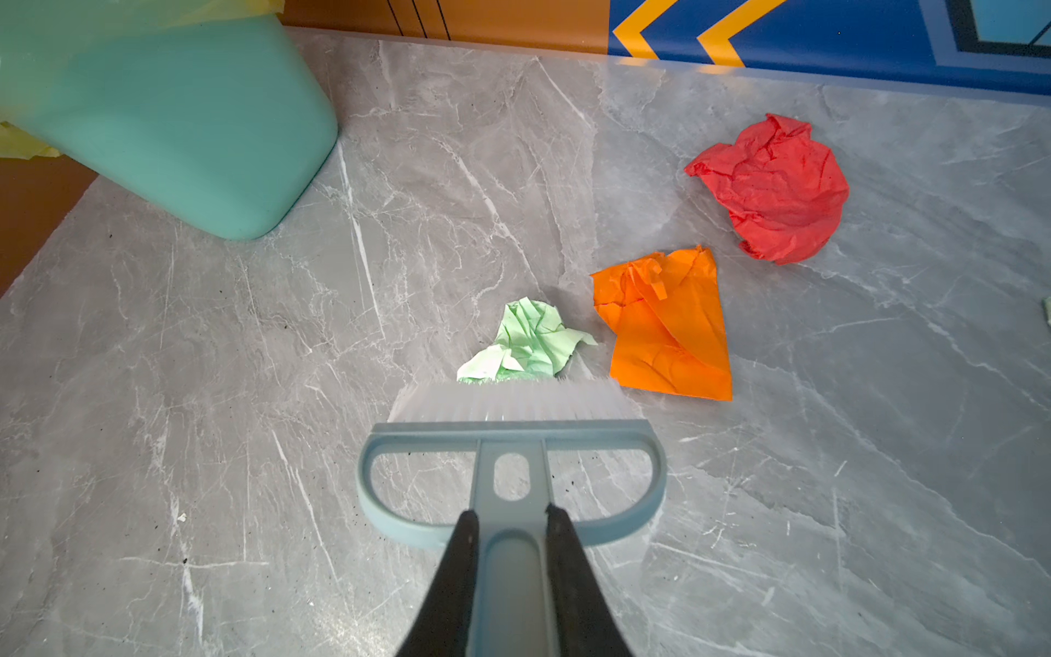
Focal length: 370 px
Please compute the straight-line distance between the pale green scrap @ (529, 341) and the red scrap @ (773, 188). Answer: 0.212 m.
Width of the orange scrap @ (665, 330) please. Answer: 0.076 m.
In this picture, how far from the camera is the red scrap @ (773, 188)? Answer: 0.275 m.
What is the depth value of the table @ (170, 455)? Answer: 0.317 m.
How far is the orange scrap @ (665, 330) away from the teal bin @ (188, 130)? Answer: 0.386 m.
